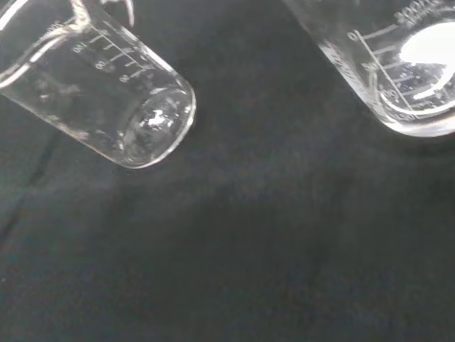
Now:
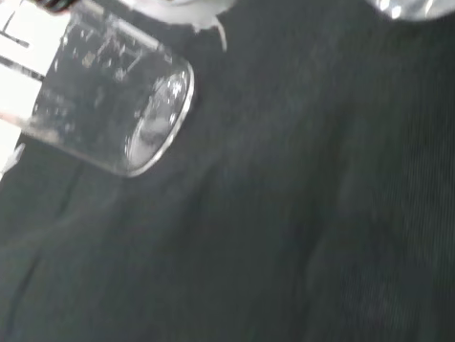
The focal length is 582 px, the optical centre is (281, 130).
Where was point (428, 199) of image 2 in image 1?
[403, 261]
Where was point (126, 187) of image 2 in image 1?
[123, 176]
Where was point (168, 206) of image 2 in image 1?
[177, 206]
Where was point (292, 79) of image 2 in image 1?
[298, 138]
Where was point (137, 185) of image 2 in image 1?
[136, 177]
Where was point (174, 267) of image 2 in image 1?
[189, 259]
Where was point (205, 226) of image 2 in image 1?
[219, 233]
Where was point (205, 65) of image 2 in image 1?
[205, 90]
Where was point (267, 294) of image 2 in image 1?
[280, 296]
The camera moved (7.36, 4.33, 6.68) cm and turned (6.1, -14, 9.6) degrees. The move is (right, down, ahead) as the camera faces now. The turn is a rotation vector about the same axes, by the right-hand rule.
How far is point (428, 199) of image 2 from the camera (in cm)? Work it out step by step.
In image 1: (403, 261)
Lens distortion: small
Without the rotation = (403, 261) rotated by (-6.1, 14, -9.6) degrees = (598, 306)
Parallax in x = 598 - 428 = 170 px
Pixels from centre = 598 - 281 = 317 px
Depth = (focal length * move right - pixels from centre * move ahead) / parallax = (582 * 7.36 - 317 * 6.68) / 170 = (4283.52 - 2117.56) / 170 = 2165.96 / 170 = 12.7 cm
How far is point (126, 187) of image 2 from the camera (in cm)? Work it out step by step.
In image 1: (123, 176)
Lens distortion: small
Without the rotation = (123, 176) rotated by (-6.1, 14, -9.6) degrees = (282, 250)
Parallax in x = 282 - 126 = 156 px
Pixels from centre = 282 - 281 = 1 px
Depth = (focal length * move right - pixels from centre * move ahead) / parallax = (582 * 7.36 - 1 * 6.68) / 156 = (4283.52 - 6.68) / 156 = 4276.84 / 156 = 27.4 cm
